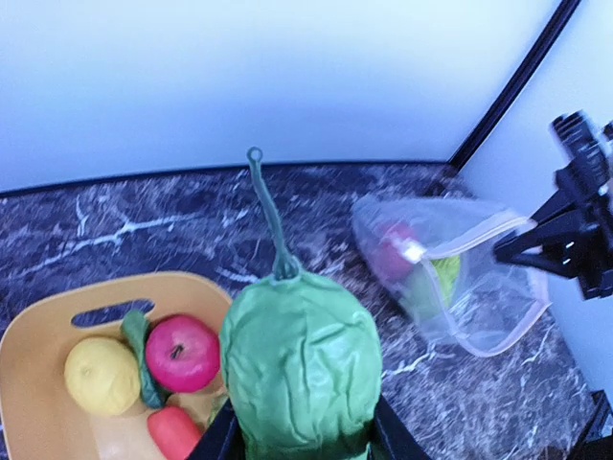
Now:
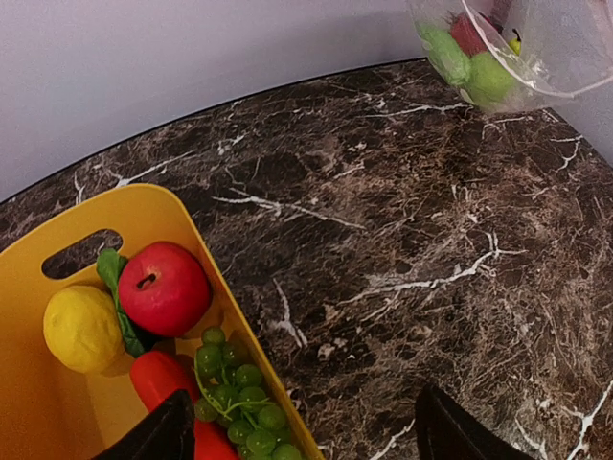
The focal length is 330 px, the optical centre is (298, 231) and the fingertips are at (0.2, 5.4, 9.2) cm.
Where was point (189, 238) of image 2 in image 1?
[215, 319]
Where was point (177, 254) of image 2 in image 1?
[205, 332]
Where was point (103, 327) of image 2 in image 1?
[130, 382]
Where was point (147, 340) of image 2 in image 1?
[163, 395]
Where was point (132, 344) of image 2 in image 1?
[150, 397]
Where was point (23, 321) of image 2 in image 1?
[42, 361]
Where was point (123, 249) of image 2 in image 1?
[151, 314]
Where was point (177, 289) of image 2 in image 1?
[206, 364]
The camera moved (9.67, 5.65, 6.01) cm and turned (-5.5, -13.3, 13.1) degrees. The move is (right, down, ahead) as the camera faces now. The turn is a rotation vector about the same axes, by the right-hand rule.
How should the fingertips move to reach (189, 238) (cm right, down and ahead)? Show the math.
In image 1: (215, 319)
Lens distortion: small
With the camera's turn undone = (215, 319) rotated by (5.5, 13.3, -13.1) degrees = (311, 291)
Parallax in x = 311 − 189 = 122 px
Pixels from centre = 311 − 298 = 13 px
Depth = (focal length × move right − pixels from centre × move ahead) / parallax = (330 × 9.67 − 13 × 6.01) / 122 = (3191.1 − 78.13) / 122 = 3112.97 / 122 = 25.5 cm
Right of the camera ≈ -8.8 cm
Down from the camera ≈ 0.6 cm
From the fingertips = (right, down, depth) − fingertips = (-8.8, 0.6, 25.5) − (0.2, 5.4, 9.2) = (-9.0, -4.8, 16.3) cm
If I closed now, would that point be between the fingertips? no
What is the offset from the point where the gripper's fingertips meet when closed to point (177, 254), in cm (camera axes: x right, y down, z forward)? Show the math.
In image 1: (205, 332)
Lens distortion: small
With the camera's turn undone = (205, 332) rotated by (5.5, 13.3, -13.1) degrees = (305, 305)
Parallax in x = 305 − 177 = 128 px
Pixels from centre = 305 − 298 = 7 px
Depth = (focal length × move right − pixels from centre × move ahead) / parallax = (330 × 9.67 − 7 × 6.01) / 128 = (3191.1 − 42.07) / 128 = 3149.03 / 128 = 24.6 cm
Right of the camera ≈ -9.4 cm
Down from the camera ≈ 1.8 cm
From the fingertips = (right, down, depth) − fingertips = (-9.4, 1.8, 24.6) − (0.2, 5.4, 9.2) = (-9.6, -3.6, 15.4) cm
If I closed now, would that point be between the fingertips? no
